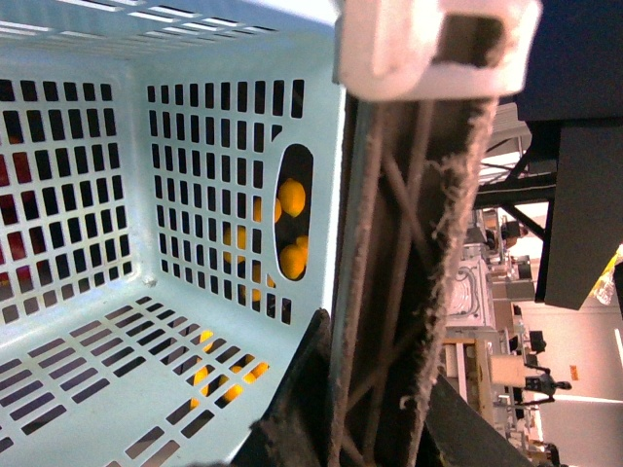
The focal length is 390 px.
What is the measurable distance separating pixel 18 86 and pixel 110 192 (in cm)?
9.7

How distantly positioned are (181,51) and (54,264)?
0.188 meters

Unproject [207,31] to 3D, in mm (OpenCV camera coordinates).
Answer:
(-58, -116, 215)

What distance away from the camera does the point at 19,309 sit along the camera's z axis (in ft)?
0.941

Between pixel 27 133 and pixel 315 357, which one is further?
pixel 27 133

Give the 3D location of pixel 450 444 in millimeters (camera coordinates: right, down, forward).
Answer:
(22, 33, 61)

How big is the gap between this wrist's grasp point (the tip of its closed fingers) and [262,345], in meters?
0.227

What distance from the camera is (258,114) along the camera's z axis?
267mm

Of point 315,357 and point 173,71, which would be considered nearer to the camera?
point 315,357

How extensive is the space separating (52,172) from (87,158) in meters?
0.028

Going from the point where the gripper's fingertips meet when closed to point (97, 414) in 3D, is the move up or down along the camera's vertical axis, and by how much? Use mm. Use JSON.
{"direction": "down", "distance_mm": 95}

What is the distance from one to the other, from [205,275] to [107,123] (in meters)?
0.148

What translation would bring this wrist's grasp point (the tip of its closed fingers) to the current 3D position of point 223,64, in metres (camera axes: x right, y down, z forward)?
(-0.069, -0.141, 0.165)

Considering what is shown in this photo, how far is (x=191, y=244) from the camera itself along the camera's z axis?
341 mm

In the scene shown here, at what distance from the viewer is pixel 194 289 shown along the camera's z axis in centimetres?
35.4

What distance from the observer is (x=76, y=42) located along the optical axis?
235mm

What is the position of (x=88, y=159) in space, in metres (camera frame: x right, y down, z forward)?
(-0.174, -0.062, 0.301)

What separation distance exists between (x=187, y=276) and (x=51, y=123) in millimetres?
160

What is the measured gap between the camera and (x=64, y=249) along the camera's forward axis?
304mm

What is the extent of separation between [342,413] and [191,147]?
0.277 m

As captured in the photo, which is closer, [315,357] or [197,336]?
[315,357]

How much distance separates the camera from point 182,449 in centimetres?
23.7

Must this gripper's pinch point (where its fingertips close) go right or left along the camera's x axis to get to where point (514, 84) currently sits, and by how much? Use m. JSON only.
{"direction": "right", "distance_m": 0.021}

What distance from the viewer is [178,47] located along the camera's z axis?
261mm

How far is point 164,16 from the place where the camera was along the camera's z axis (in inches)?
6.59
